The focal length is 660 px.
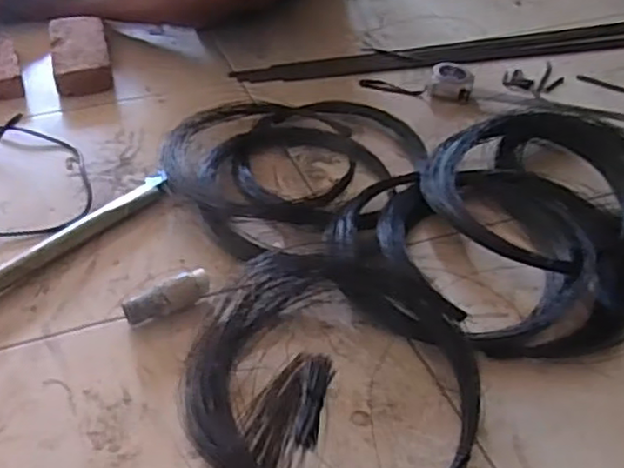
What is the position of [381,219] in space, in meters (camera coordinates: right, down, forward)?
(0.088, -0.019, 0.872)

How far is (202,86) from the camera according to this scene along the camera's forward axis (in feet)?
3.71

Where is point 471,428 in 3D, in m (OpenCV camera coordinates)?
(0.158, 0.196, 0.687)

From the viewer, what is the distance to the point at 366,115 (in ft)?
3.42

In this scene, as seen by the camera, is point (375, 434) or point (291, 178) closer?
point (375, 434)

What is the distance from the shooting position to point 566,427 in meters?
0.71

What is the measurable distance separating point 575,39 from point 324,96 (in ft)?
1.53

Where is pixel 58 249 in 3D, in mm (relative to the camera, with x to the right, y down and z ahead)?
(-333, 20, 841)

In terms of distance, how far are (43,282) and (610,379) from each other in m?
0.67

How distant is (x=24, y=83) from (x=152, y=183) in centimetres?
39.5

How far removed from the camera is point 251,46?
47.25 inches

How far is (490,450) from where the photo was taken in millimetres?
688

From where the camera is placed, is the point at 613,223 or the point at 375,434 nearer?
the point at 375,434

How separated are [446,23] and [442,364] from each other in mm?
761

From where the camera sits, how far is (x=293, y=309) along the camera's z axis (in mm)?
798

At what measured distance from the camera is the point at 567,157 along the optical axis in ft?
3.23

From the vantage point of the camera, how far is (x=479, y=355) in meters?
0.74

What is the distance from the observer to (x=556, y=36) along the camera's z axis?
121.9 centimetres

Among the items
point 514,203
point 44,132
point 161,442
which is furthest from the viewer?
point 44,132

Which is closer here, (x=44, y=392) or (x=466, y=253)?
(x=44, y=392)

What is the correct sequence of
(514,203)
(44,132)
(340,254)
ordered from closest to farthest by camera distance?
1. (340,254)
2. (514,203)
3. (44,132)

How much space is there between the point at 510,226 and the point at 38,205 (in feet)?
2.15

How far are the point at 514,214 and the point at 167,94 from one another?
60.2cm
